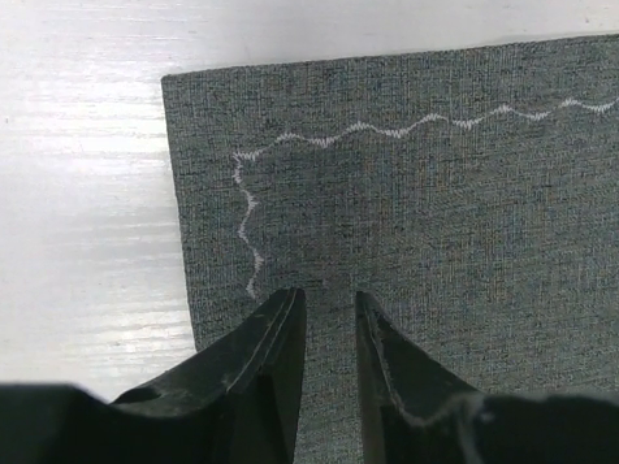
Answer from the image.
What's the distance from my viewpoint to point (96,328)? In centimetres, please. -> 16.7
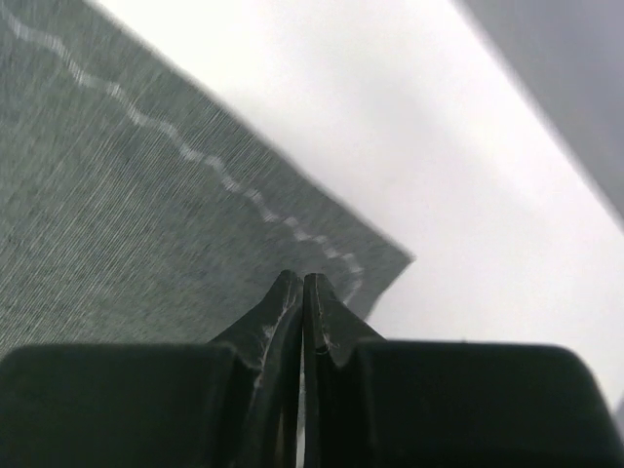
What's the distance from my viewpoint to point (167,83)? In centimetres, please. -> 14.7
